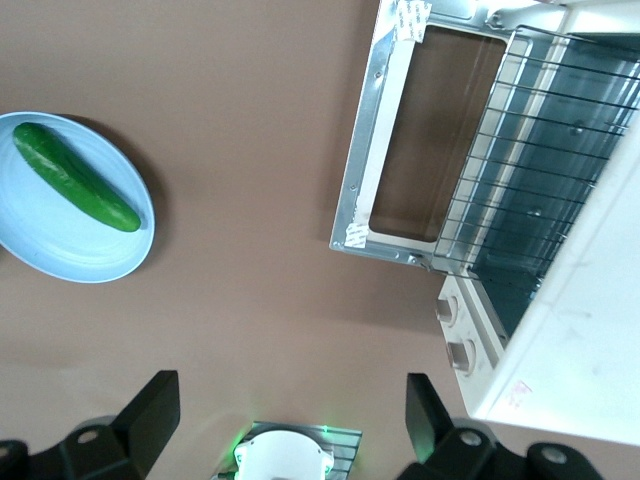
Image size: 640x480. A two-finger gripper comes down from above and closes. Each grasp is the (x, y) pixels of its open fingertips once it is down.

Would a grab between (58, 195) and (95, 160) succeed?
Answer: Yes

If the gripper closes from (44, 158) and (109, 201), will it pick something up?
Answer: No

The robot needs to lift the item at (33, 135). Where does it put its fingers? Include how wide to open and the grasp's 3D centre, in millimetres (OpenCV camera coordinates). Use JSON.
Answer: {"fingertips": [[54, 194], [102, 165]], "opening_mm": 83, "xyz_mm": [-293, -71, 453]}

